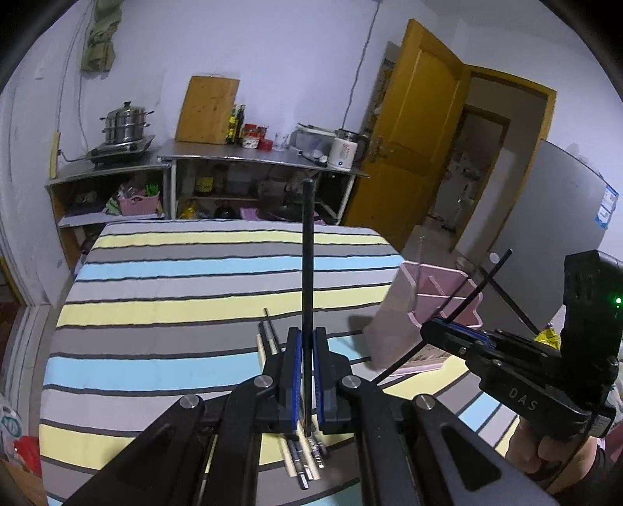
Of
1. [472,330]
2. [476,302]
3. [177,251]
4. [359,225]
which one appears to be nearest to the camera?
[472,330]

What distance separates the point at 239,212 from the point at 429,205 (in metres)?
2.78

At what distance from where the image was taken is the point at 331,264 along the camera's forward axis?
0.51 metres

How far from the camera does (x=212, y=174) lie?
1299mm

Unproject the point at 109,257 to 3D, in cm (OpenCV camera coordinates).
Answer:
(-38.6, -2.9, 34.5)

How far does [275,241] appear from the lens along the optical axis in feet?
1.73

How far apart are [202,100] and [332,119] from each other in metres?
0.91

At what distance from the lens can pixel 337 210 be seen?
1.52 m

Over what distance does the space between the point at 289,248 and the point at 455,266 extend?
2633 millimetres

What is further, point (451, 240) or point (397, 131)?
point (451, 240)

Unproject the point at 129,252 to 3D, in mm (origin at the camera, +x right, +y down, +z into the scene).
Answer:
(-352, -38, 372)

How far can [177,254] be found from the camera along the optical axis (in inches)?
16.13

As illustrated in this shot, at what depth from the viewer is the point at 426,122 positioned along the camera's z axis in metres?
1.34

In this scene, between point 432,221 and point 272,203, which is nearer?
point 272,203

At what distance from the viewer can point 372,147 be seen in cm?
134.1

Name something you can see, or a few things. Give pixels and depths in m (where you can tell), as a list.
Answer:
- thin black chopstick (308, 273)
- pink utensil holder (389, 323): 0.316 m
- striped tabletop (175, 296): 0.334 m

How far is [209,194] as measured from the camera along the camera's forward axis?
135.0cm

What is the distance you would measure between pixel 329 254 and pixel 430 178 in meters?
1.71
